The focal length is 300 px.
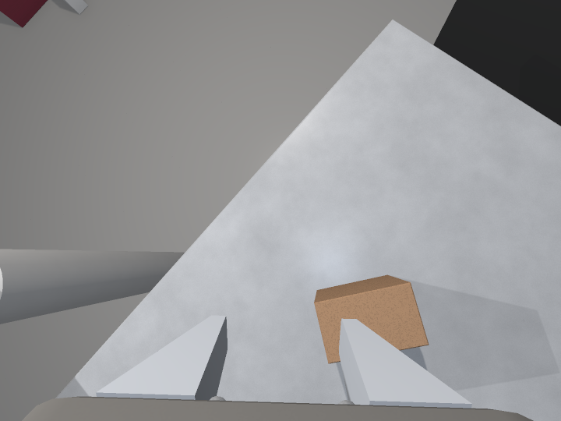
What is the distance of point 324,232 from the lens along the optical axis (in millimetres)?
300

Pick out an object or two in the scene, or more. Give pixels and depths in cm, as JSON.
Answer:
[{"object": "box", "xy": [372, 309], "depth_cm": 20.8}]

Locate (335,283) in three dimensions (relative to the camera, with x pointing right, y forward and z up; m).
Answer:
(0.054, 0.291, -0.071)

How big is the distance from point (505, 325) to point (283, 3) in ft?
4.848

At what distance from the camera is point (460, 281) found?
0.903 feet

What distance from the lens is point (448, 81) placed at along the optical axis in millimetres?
304

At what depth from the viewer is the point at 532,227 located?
273 mm

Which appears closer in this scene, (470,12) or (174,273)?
(174,273)

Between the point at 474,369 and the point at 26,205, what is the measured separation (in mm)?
1738

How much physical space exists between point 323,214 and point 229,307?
5.32 inches

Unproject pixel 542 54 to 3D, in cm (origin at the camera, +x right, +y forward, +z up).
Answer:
(44.2, 50.2, 26.2)

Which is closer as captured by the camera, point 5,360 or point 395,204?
point 395,204

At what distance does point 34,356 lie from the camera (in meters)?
1.249

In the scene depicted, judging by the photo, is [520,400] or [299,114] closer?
[520,400]

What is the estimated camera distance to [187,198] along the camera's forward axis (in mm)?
1251

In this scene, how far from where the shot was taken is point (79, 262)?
1.438 feet

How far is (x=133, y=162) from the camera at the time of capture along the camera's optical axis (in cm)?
131.3

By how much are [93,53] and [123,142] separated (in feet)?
1.640
